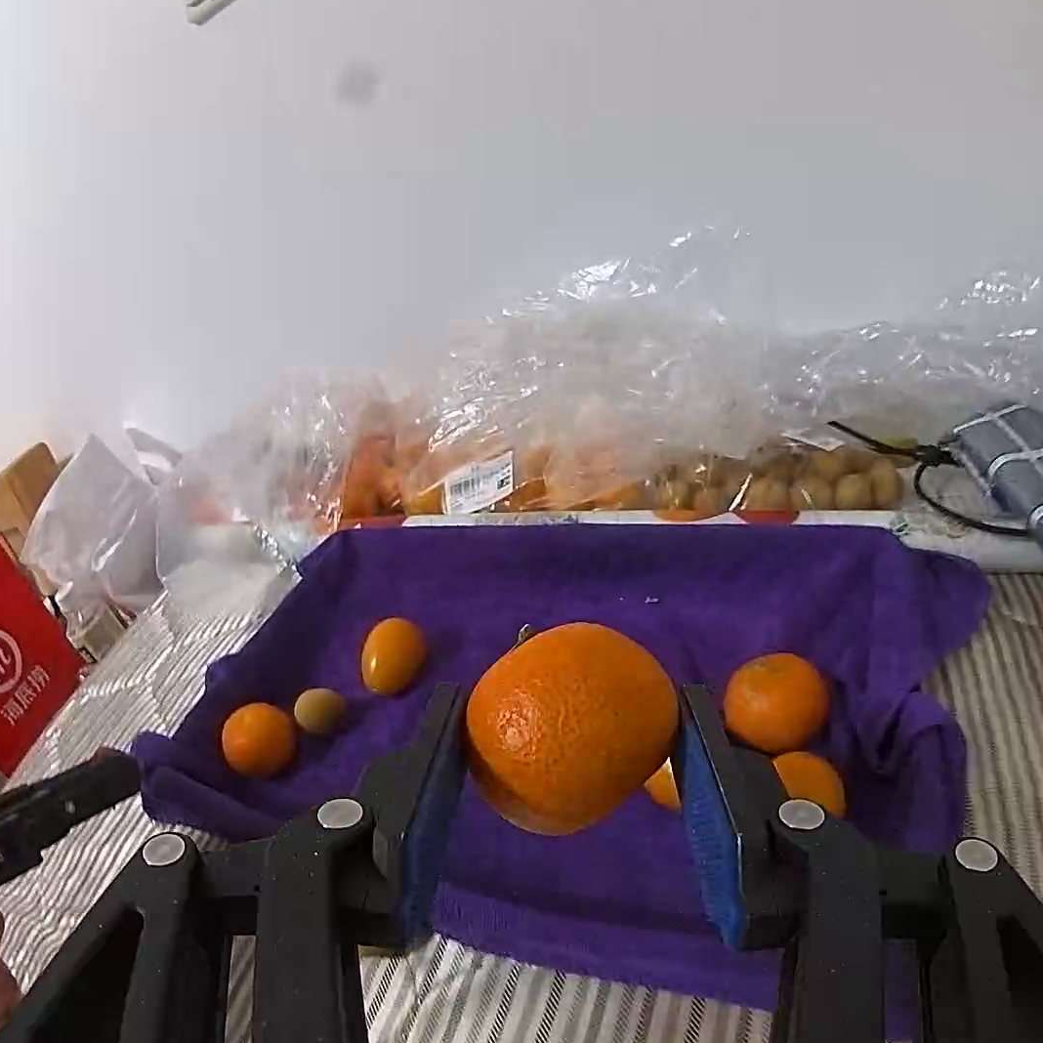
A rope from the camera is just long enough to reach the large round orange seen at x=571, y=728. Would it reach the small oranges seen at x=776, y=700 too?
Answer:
no
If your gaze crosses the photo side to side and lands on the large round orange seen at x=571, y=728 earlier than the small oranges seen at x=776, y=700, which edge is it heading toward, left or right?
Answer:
right
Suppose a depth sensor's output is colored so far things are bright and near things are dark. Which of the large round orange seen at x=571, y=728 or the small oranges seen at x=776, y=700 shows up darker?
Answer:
the large round orange
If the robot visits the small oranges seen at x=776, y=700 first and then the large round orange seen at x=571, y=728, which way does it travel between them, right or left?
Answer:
left
